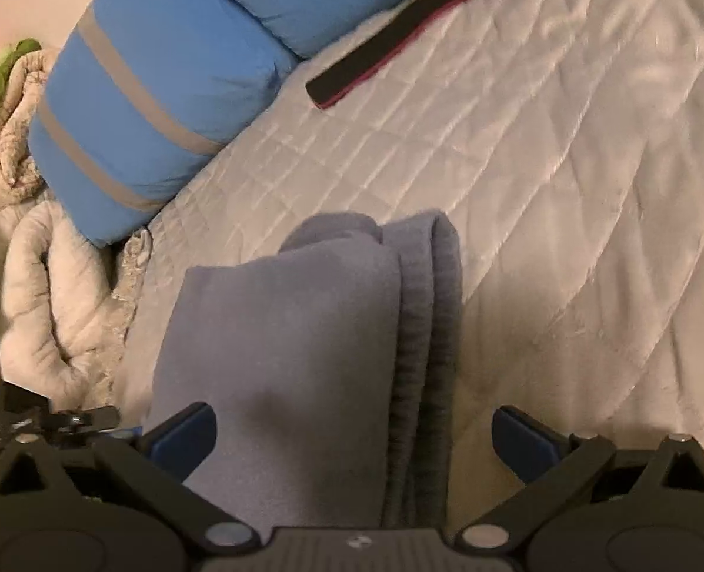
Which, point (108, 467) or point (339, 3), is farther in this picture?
point (339, 3)

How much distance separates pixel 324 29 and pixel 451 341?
39.6 cm

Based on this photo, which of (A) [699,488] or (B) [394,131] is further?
(B) [394,131]

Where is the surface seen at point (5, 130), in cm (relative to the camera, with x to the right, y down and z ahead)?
(-76.4, -35.4, 69.5)

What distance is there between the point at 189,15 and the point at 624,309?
555mm

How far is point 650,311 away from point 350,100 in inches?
12.76

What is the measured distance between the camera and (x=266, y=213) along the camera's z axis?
15.53 inches

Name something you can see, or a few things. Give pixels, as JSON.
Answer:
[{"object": "garment", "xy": [294, 341]}]

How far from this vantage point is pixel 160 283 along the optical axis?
0.616m

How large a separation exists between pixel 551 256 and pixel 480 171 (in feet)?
0.238

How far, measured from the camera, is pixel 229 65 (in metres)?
0.479

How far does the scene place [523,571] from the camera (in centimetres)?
4.5

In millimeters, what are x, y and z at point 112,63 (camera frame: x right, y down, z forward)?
(-347, -325, 505)

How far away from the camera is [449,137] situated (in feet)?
0.822

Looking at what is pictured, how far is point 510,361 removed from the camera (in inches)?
6.48

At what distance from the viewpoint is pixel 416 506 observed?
15.3 centimetres

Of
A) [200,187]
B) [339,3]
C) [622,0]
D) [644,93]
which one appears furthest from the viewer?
[200,187]

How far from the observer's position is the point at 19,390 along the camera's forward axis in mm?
340
